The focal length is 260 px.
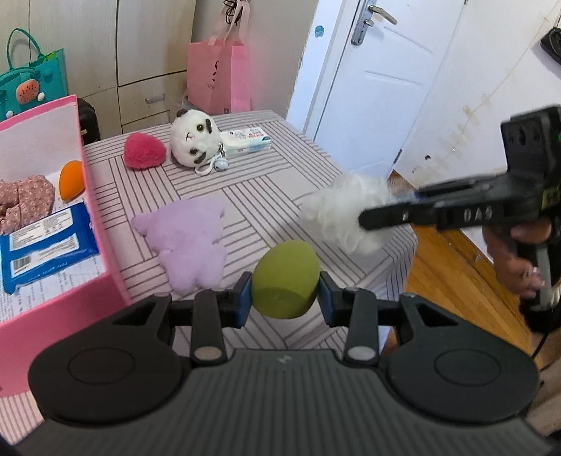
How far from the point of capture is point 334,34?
23.24 inches

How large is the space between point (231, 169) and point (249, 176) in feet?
0.092

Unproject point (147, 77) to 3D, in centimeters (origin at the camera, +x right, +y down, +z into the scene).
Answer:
(-58.1, -59.5, 89.2)

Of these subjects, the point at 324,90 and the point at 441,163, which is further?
the point at 441,163

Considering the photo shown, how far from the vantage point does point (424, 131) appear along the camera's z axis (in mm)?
1306

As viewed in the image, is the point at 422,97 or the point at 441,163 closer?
the point at 422,97

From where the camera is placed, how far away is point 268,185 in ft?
1.179

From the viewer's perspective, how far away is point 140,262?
232mm

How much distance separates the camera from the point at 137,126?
101.6 centimetres

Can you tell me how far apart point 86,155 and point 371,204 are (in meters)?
0.401

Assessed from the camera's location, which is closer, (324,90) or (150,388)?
(150,388)

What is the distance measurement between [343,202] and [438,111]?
1.394m

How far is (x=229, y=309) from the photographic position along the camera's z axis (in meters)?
0.105

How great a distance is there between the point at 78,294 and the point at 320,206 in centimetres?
18.7

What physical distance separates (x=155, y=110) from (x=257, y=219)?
41.30 inches

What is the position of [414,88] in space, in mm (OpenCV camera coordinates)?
(623, -613, 1027)

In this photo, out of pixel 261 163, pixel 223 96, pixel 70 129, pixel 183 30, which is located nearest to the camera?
pixel 70 129

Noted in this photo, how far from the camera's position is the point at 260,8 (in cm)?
61.6

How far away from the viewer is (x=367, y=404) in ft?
0.134

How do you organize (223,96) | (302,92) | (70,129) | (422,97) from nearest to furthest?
(70,129), (302,92), (223,96), (422,97)

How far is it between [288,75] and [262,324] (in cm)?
66.3

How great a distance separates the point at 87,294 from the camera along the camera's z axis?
10.2cm

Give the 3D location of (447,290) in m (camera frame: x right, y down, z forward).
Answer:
(0.866, 0.385, 1.144)
